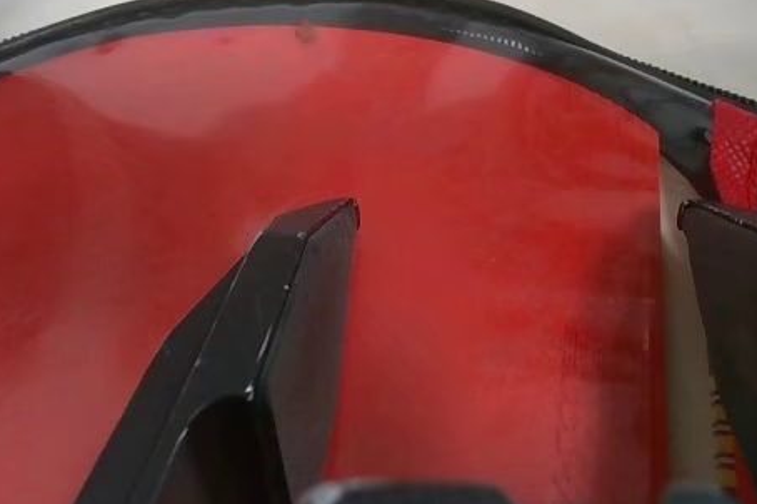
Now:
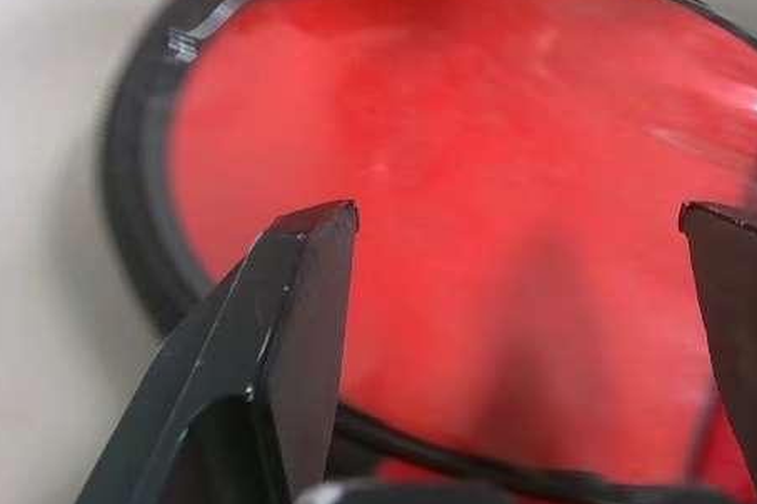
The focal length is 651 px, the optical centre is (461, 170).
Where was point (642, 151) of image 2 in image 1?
[491, 336]
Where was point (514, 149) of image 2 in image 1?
hidden
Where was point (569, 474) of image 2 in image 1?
moved
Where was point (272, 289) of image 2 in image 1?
on the gripper
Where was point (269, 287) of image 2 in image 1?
on the gripper
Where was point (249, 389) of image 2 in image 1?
on the gripper
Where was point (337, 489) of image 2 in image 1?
on the gripper
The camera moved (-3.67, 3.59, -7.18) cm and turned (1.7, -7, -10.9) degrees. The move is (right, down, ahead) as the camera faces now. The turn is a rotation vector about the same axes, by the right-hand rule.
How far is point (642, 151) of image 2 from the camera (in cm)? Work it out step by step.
In image 1: (491, 336)
Lens distortion: small
Corrected for the turn = (491, 336) rotated by (-1.7, 7, 10.9) degrees = (537, 369)
Shift in y = 369 - 151 = 218 px
Pixels from centre = 369 - 170 = 199 px
Depth = (focal length * move down - pixels from centre * move ahead) / shift = (651 * 3.59 - 199 * (-7.18)) / 218 = (2337.09 - (-1428.82)) / 218 = 3765.91 / 218 = 17.3 cm
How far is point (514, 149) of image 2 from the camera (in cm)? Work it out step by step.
In image 1: hidden, so can't triangulate
Depth ~ 16.4 cm
